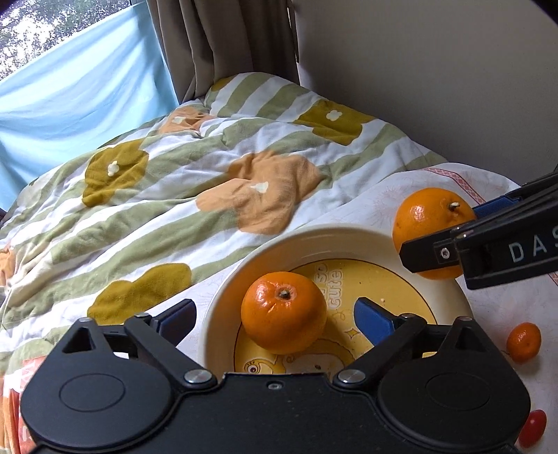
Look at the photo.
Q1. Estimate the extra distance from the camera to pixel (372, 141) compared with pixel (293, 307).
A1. 0.453 meters.

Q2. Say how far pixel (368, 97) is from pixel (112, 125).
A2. 1.171 meters.

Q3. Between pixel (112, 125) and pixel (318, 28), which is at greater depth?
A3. Pixel (112, 125).

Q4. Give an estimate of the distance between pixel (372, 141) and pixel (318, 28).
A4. 0.705 meters.

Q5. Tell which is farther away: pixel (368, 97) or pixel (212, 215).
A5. Pixel (368, 97).

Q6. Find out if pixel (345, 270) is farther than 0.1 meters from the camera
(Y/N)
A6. Y.

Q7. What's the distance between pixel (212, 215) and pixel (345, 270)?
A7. 0.361 meters.

